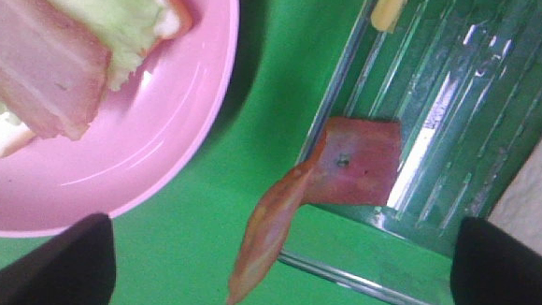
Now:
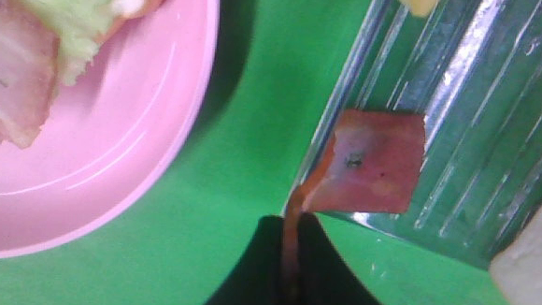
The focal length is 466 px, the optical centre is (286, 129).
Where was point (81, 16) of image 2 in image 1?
[130, 36]
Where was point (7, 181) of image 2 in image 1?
[51, 176]
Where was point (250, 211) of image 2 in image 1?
[255, 205]
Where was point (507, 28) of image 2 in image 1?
[463, 53]
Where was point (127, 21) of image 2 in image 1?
[163, 42]
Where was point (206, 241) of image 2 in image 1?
[217, 231]
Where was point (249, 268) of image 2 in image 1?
on the gripper
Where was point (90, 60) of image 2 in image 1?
[133, 70]
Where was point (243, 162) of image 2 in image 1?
[250, 161]
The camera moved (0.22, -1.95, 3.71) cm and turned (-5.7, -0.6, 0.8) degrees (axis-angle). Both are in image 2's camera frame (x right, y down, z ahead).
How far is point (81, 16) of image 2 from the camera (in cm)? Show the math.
In image 1: (130, 36)
Lens distortion: small
With the camera's turn undone = (130, 36) rotated by (5.7, 0.6, -0.8) degrees = (130, -11)
Disparity in x = 130 - 81 = 49 px
Pixels from centre = 130 - 286 = -156 px
Depth = (focal length * move right - pixels from centre * move ahead) / disparity = (466 * 0.22 - (-156) * 3.71) / 49 = (102.52 - (-578.76)) / 49 = 681.28 / 49 = 13.9 cm
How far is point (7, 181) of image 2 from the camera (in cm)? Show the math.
In image 1: (51, 176)
Lens distortion: small
With the camera's turn undone = (51, 176) rotated by (5.7, 0.6, -0.8) degrees = (59, 133)
Disparity in x = 59 - 7 = 52 px
Pixels from centre = 59 - 286 = -227 px
Depth = (focal length * move right - pixels from centre * move ahead) / disparity = (466 * 0.22 - (-227) * 3.71) / 52 = (102.52 - (-842.17)) / 52 = 944.69 / 52 = 18.2 cm
